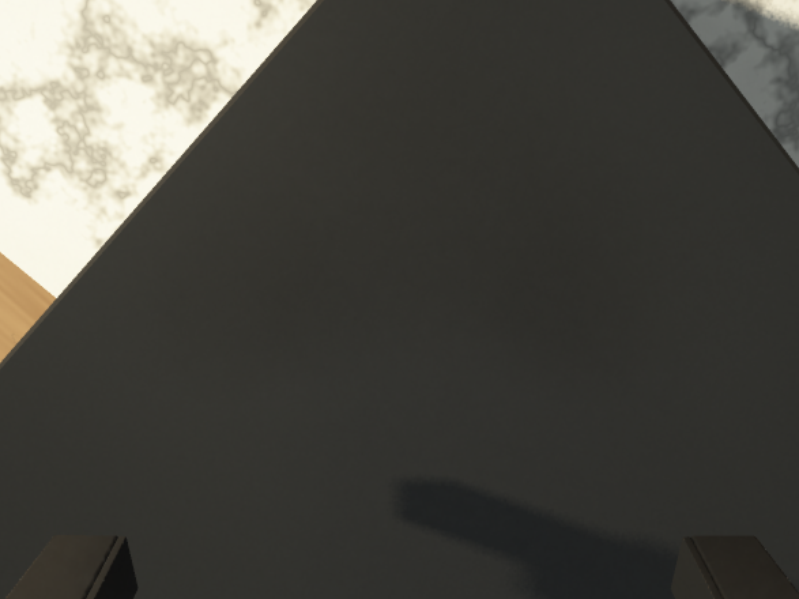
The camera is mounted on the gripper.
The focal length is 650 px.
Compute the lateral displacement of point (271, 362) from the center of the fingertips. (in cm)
2.3 left
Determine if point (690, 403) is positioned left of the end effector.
nope
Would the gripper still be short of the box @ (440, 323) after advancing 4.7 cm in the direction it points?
nope
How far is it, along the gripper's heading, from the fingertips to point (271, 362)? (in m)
0.034
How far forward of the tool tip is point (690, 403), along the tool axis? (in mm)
33
